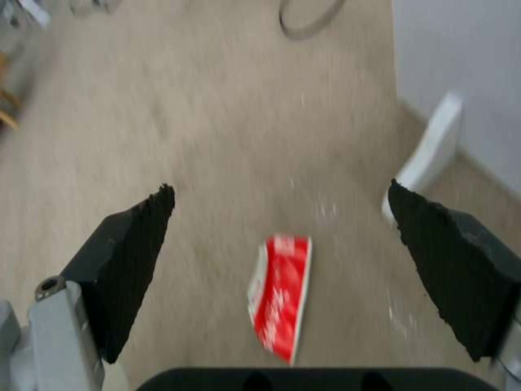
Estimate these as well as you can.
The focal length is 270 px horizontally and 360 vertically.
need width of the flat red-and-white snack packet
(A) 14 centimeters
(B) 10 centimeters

(B) 10 centimeters

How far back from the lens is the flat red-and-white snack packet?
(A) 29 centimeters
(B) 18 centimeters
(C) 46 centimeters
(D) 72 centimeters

(C) 46 centimeters

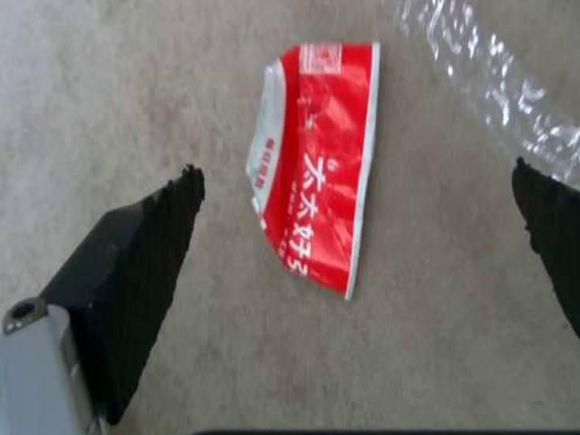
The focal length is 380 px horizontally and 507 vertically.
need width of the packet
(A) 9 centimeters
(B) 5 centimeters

(A) 9 centimeters

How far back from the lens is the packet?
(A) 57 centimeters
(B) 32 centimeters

(B) 32 centimeters

